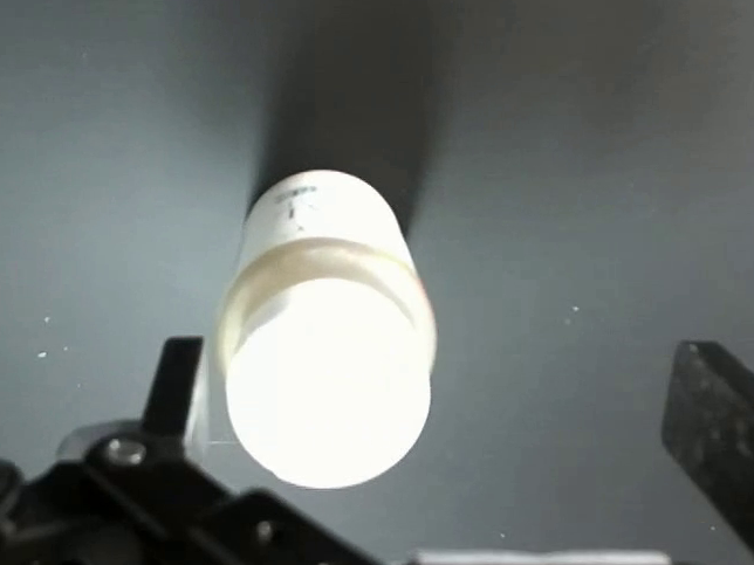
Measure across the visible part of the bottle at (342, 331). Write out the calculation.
Real size ≈ 4.8 cm
Edges: (217, 318), (435, 341)
Size in the image = √((435 - 217)² + (341 - 318)²) = 219 px
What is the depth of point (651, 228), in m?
0.270
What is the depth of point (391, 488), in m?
0.302
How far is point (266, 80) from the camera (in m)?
0.258
